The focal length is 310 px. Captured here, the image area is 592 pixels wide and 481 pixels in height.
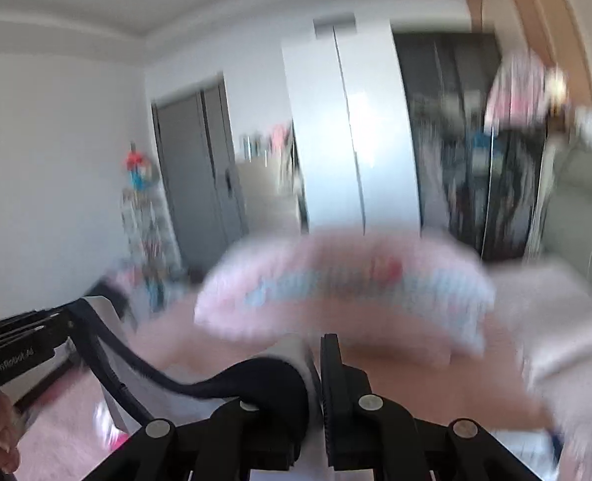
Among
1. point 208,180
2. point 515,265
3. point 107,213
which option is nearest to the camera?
point 515,265

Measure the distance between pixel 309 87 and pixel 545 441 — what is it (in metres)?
2.166

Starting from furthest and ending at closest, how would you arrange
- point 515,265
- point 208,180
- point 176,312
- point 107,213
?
point 208,180 > point 107,213 > point 176,312 > point 515,265

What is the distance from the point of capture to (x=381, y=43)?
66.84 inches

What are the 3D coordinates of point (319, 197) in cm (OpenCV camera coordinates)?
(15.8, -29.9, 210.5)

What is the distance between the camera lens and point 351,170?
6.535ft

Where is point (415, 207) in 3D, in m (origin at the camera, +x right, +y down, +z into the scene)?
(0.802, -0.234, 1.955)

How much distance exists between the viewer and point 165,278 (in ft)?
8.412

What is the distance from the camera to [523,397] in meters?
0.518

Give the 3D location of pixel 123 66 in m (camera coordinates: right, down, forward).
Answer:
(-1.752, -1.785, 2.359)

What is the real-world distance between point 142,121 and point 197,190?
39.04 inches

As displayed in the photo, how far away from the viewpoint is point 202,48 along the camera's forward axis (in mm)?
2387

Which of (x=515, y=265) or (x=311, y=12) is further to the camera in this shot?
(x=311, y=12)

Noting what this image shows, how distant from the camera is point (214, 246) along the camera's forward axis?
296.6 cm

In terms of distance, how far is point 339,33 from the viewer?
5.748 feet

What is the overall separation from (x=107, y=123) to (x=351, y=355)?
2.779m

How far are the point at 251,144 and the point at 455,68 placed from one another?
5.464 ft

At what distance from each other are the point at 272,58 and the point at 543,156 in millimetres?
2116

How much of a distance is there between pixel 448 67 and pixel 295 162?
51.30 inches

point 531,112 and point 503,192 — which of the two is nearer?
point 531,112

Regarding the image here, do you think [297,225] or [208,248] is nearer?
[297,225]

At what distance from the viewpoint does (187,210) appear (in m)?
2.963

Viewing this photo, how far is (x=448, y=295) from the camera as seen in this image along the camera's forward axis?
76.9 cm
